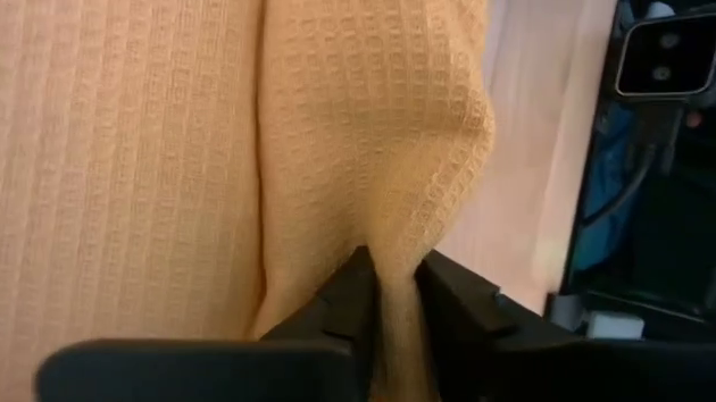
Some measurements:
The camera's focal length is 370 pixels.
**How far is the spot at (168, 207) from where the picture was taken in cm?**
9.2

**How much deeper does the spot at (508, 265) sit in the image than the spot at (94, 58) in cm?**
12.1

**Please give distance of the spot at (296, 75) from the spot at (508, 265). Measure in cm.**
16.0

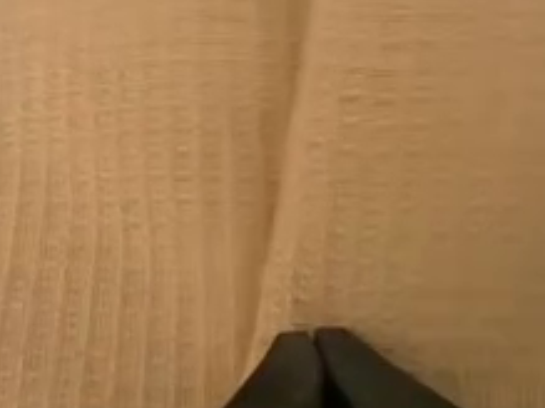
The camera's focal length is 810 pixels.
**How far is the spot at (28, 90) from where the picture was taken in cm?**
12.5

**Please give distance of the spot at (414, 115) from the spot at (416, 46). Measure in cm.**
1.0

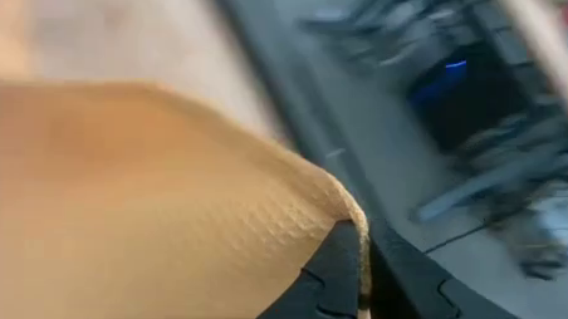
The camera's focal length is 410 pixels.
**How far is the spot at (552, 119) from where the picture was taken in cm?**
210.6

**Please give distance of the spot at (402, 52) from the spot at (552, 119). Measure in cm.**
102.5

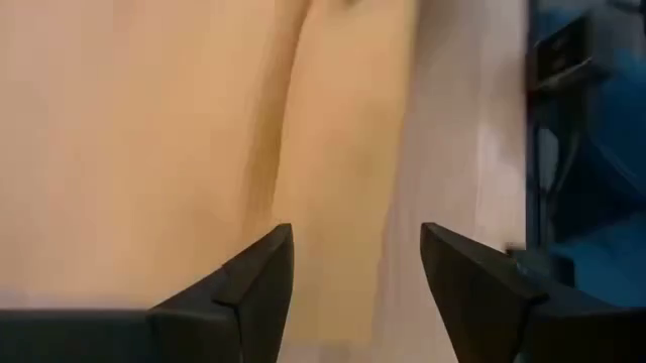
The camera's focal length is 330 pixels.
**How far is the spot at (109, 268) from where the picture was taken in cm?**
15.6

**Please give distance of the spot at (462, 258) from the spot at (203, 169). Measure in cm.**
14.5

